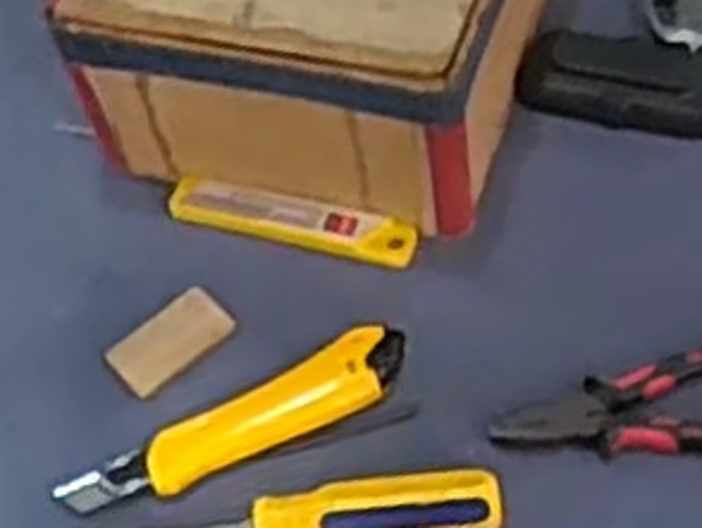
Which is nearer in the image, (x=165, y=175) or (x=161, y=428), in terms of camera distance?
(x=161, y=428)

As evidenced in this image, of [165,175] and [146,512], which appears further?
[165,175]

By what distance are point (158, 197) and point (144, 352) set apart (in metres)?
0.103

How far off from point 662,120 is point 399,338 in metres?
0.200

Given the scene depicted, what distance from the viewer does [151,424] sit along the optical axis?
0.788 meters

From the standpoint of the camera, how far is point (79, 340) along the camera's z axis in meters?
0.832

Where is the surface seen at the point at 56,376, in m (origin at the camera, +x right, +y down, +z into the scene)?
(-0.153, 0.058, 0.824)

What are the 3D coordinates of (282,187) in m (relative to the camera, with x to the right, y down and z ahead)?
(-0.037, -0.041, 0.845)

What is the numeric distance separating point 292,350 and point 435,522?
125 mm

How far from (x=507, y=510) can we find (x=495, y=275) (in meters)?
0.132

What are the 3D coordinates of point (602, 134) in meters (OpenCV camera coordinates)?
(0.141, -0.072, 0.870)

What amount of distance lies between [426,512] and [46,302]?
0.255 meters

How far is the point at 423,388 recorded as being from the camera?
0.788 metres

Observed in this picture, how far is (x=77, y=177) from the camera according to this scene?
2.937 ft

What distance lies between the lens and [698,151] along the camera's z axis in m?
0.860

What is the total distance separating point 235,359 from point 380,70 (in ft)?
0.551

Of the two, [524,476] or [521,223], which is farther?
[521,223]

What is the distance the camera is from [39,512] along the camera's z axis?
77.5 cm

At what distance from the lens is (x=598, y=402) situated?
2.513 ft

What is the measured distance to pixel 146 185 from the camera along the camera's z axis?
0.879 meters

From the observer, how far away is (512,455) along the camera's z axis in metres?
0.760
